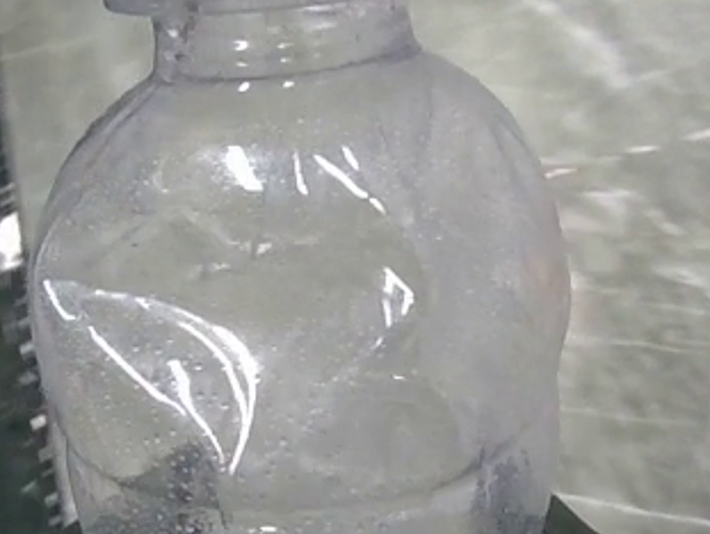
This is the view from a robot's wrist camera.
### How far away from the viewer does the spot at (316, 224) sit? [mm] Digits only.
77

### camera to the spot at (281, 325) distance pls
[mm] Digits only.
76

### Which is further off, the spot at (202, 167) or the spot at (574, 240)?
spot at (574, 240)

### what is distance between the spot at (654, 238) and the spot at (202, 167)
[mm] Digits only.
369

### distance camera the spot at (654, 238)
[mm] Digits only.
417

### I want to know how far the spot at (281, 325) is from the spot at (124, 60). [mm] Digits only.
441

